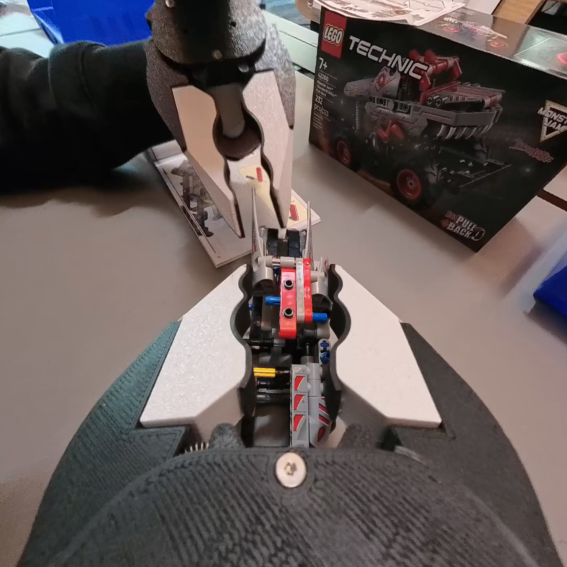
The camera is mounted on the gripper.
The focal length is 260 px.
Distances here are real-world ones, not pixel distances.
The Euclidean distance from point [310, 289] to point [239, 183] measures 23.3 centimetres.
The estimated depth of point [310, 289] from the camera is 13.5 centimetres.
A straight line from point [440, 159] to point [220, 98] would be 20.5 centimetres long.
